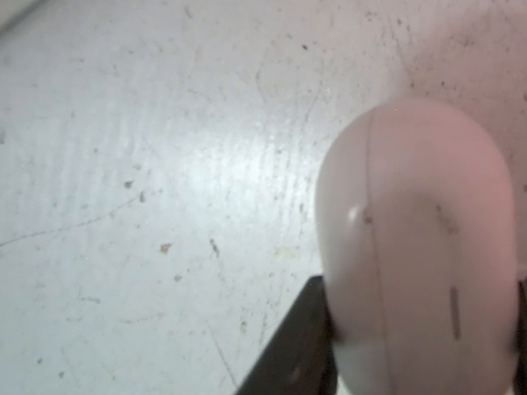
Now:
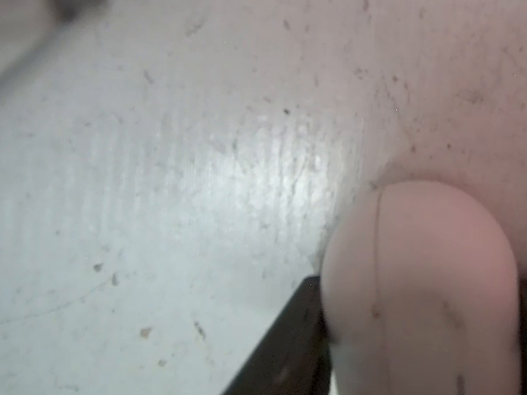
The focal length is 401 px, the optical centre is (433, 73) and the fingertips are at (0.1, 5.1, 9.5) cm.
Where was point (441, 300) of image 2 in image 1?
[434, 203]
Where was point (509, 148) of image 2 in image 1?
[494, 88]
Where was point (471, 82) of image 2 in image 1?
[464, 27]
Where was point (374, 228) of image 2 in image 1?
[367, 133]
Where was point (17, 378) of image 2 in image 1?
[45, 289]
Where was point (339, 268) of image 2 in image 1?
[332, 172]
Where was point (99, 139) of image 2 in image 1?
[140, 66]
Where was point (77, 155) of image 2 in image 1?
[120, 79]
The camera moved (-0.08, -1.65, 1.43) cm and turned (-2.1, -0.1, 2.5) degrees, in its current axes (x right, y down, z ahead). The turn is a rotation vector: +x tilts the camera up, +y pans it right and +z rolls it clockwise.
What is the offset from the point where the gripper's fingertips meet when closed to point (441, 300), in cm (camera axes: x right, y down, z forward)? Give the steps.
In image 1: (434, 203)
Lens distortion: small
With the camera's turn undone = (434, 203) rotated by (2.1, 0.1, -2.5) degrees = (440, 187)
Disparity in y = 187 - 300 = -113 px
Pixels from centre = 187 - 73 = 114 px
Depth = (focal length * move down - pixels from centre * move ahead) / disparity = (401 * (-1.65) - 114 * 1.43) / (-113) = (-661.65 - 163.02) / (-113) = -824.67 / (-113) = 7.3 cm
Right of the camera ~ 0.2 cm
Down from the camera ~ 3.9 cm
Offset = (right, down, depth) - fingertips = (0.2, 3.9, 7.3) - (0.1, 5.1, 9.5) = (0.1, -1.2, -2.2) cm
Is that point where the fingertips would close? no
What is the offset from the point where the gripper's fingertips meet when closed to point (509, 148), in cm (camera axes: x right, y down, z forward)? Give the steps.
In image 1: (494, 88)
Lens distortion: small
With the camera's turn undone = (494, 88) rotated by (2.1, 0.1, -2.5) degrees = (495, 71)
Disparity in y = 71 - 148 = -77 px
Pixels from centre = 71 - 73 = -2 px
Depth = (focal length * move down - pixels from centre * move ahead) / disparity = (401 * (-1.65) - (-2) * 1.43) / (-77) = (-661.65 - (-2.86)) / (-77) = -658.79 / (-77) = 8.6 cm
Right of the camera = (x - centre x) * depth / focal length = (509 - 433) * 8.6 / 401 = 1.6 cm
Down from the camera = (y - centre y) * depth / focal length = (148 - 73) * 8.6 / 401 = 1.6 cm
Offset = (right, down, depth) - fingertips = (1.6, 1.6, 8.6) - (0.1, 5.1, 9.5) = (1.5, -3.5, -0.9) cm
Is that point where the fingertips would close? no
